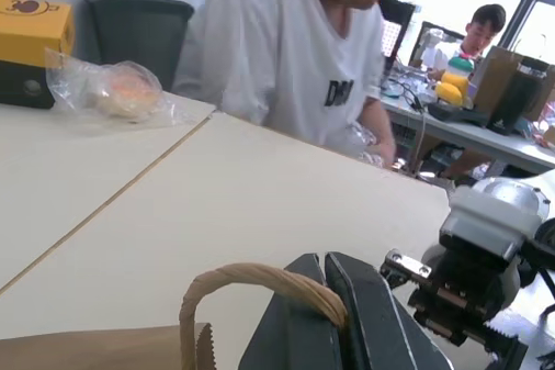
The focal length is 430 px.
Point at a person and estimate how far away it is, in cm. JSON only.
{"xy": [297, 35], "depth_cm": 80.3}
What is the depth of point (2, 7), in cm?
62.4
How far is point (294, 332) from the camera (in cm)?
6.5
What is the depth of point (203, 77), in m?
0.838
